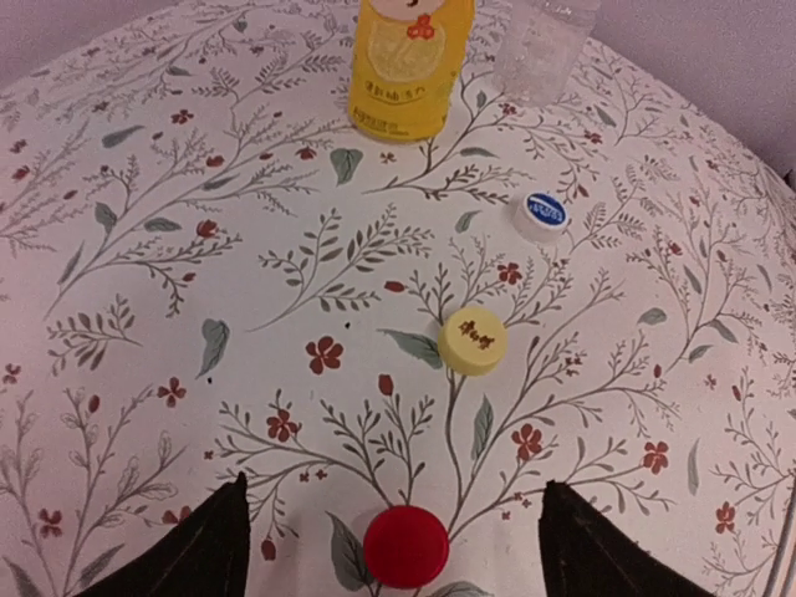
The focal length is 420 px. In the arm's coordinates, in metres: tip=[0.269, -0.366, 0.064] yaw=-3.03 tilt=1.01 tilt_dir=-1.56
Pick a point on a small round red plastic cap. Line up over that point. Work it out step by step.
Small round red plastic cap: pixel (407, 546)
Where the gripper would land: (369, 515)
Gap right in the picture ≈ 0.013 m
Gap up in the picture ≈ -0.011 m
Picture right, in the arm's axes = (cos(yaw), sin(yaw)) = (cos(-3.03), sin(-3.03)) = (-0.994, -0.111)
Picture up, in the arm's axes = (-sin(yaw), cos(yaw)) = (0.111, -0.994)
Move = gap right * picture right + gap up * picture up = 0.013 * (-0.994, -0.111) + (-0.011) * (0.111, -0.994) = (-0.014, 0.009) m
Target = tip + move = (0.269, -0.366) + (-0.014, 0.009) = (0.255, -0.357) m
Distance to move = sqrt((-0.014)^2 + 0.009^2) = 0.017 m
Lined up to begin with (within 0.02 m)? 0.017 < 0.02, so yes
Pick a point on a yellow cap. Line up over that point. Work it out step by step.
Yellow cap: pixel (474, 338)
Where the gripper would land: (369, 515)
Gap right in the picture ≈ 0.042 m
Gap up in the picture ≈ 0.074 m
Picture right, in the arm's axes = (cos(yaw), sin(yaw)) = (cos(-3.03), sin(-3.03)) = (-0.994, -0.111)
Picture up, in the arm's axes = (-sin(yaw), cos(yaw)) = (0.111, -0.994)
Move = gap right * picture right + gap up * picture up = 0.042 * (-0.994, -0.111) + 0.074 * (0.111, -0.994) = (-0.034, -0.078) m
Target = tip + move = (0.269, -0.366) + (-0.034, -0.078) = (0.235, -0.444) m
Distance to move = sqrt((-0.034)^2 + (-0.078)^2) = 0.085 m
Lined up to begin with (within 0.02 m)? 0.085 >= 0.02, so no
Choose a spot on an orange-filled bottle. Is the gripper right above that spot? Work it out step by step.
Orange-filled bottle: pixel (411, 46)
Where the gripper would land: (369, 515)
Gap right in the picture ≈ 0.008 m
Gap up in the picture ≈ 0.211 m
Picture right, in the arm's axes = (cos(yaw), sin(yaw)) = (cos(-3.03), sin(-3.03)) = (-0.994, -0.111)
Picture up, in the arm's axes = (-sin(yaw), cos(yaw)) = (0.111, -0.994)
Move = gap right * picture right + gap up * picture up = 0.008 * (-0.994, -0.111) + 0.211 * (0.111, -0.994) = (0.015, -0.211) m
Target = tip + move = (0.269, -0.366) + (0.015, -0.211) = (0.284, -0.577) m
Distance to move = sqrt(0.015^2 + (-0.211)^2) = 0.212 m
Lined up (within 0.02 m)? 0.212 >= 0.02, so no
